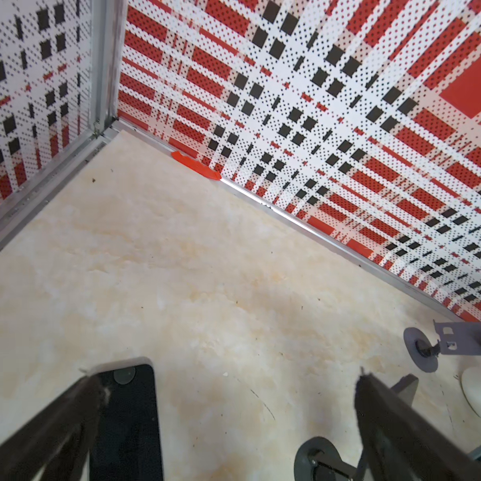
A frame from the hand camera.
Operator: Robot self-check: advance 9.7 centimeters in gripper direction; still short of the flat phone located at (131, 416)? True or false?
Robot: True
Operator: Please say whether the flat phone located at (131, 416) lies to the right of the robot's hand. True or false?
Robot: False
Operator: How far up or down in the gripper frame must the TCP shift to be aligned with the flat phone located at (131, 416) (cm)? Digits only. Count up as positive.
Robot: -21.2
